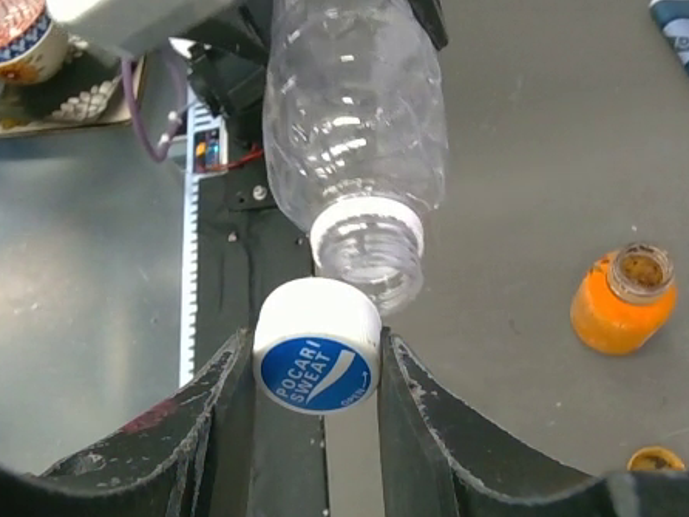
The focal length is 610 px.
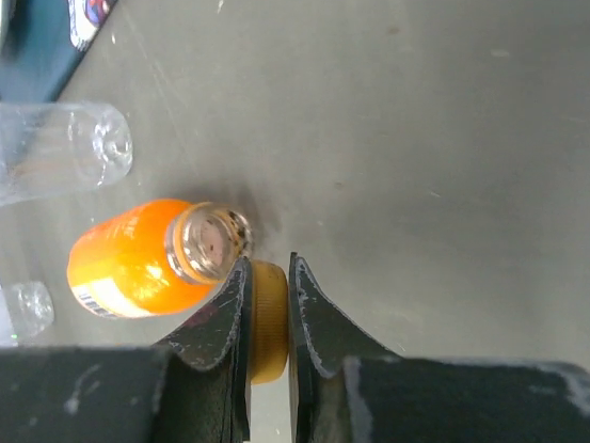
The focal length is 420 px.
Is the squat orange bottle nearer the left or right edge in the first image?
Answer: right
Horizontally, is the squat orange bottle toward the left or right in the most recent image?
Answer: left
